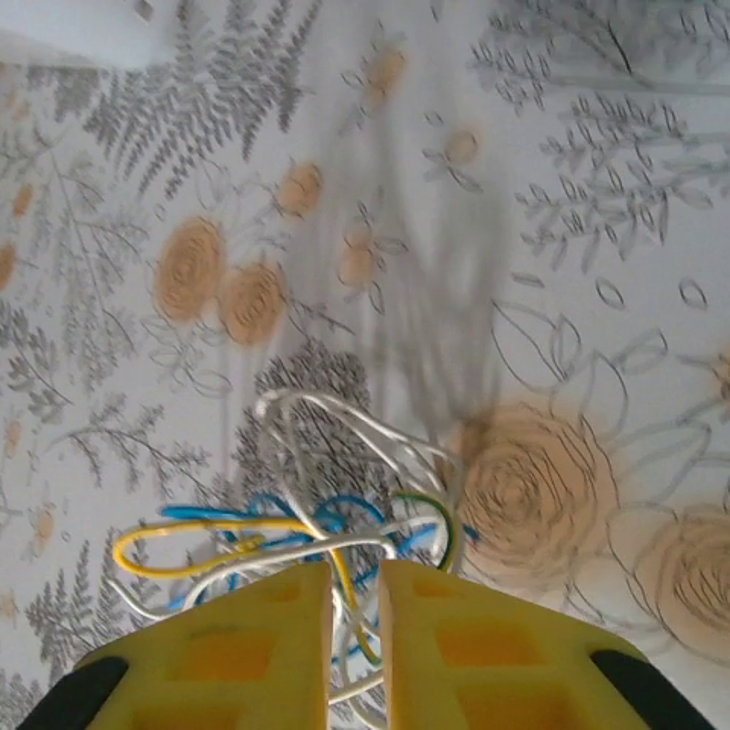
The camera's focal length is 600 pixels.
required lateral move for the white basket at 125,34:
Left.
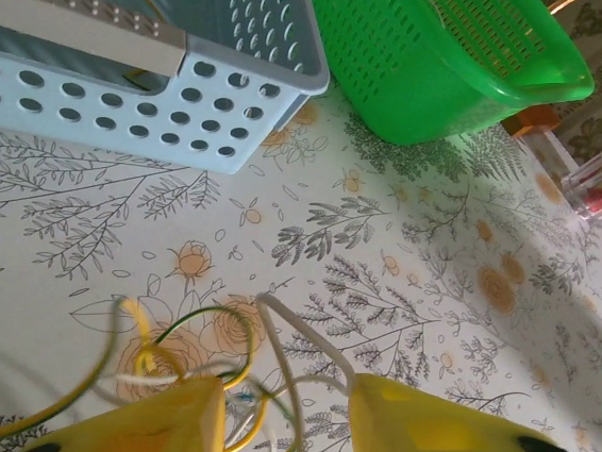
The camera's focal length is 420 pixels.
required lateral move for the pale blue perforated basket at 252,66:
Left.
